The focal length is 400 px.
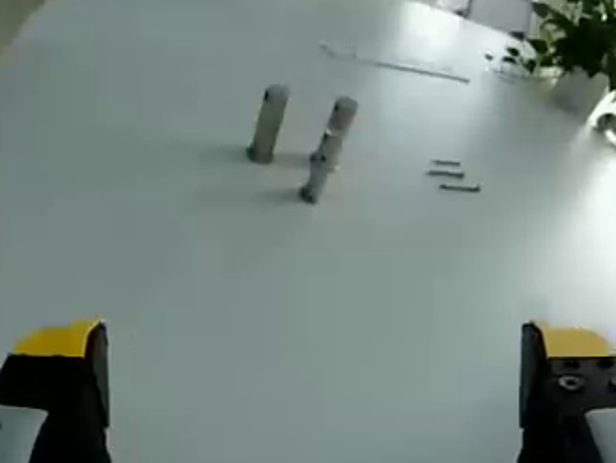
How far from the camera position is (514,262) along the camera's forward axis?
332mm

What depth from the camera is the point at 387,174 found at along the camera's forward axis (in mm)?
368

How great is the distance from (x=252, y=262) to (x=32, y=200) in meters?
0.161

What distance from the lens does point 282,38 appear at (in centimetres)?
53.6

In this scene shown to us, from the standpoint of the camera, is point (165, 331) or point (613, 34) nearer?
point (165, 331)

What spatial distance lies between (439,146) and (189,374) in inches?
14.51

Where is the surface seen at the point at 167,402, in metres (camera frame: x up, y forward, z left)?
(-0.090, 0.181, 0.070)

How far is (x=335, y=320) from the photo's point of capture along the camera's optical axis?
0.805 ft

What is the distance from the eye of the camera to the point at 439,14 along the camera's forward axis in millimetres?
1084

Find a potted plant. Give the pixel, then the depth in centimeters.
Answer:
(600, 38), 66.9 centimeters

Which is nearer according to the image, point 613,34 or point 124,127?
point 124,127

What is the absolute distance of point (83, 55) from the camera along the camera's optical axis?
362 millimetres

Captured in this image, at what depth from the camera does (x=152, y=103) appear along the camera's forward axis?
338 millimetres

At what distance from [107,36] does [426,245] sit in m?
0.436

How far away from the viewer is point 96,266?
217 millimetres

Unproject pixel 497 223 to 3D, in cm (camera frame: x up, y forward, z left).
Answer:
(0.2, 36.7, -18.9)

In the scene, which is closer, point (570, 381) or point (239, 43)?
point (570, 381)

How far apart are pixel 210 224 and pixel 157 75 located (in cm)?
21.0
